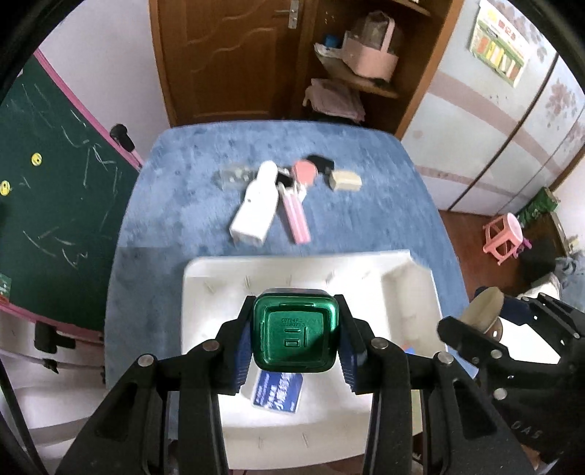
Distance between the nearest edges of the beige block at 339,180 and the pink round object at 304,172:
3.0 centimeters
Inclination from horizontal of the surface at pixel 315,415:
1 degree
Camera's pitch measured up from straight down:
29 degrees
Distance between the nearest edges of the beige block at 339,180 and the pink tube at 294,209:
8.9 centimeters
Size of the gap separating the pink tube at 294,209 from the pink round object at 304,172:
2.9 centimeters
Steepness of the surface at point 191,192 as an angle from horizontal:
0 degrees
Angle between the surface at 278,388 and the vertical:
89 degrees
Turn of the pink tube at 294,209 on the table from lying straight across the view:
72 degrees
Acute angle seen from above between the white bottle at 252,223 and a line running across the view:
78 degrees
